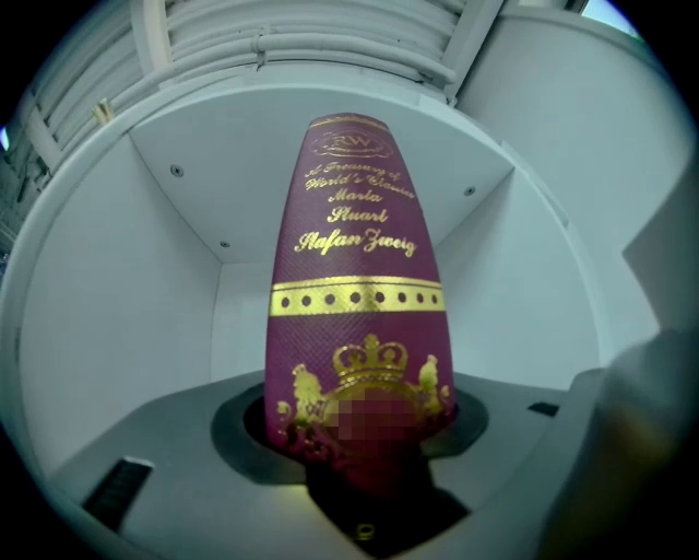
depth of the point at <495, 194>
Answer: Looks like 154 mm.
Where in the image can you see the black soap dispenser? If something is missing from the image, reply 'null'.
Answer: null
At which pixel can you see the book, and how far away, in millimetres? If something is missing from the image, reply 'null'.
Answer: <355, 286>, 66 mm
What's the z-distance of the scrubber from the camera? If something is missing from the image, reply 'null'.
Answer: null
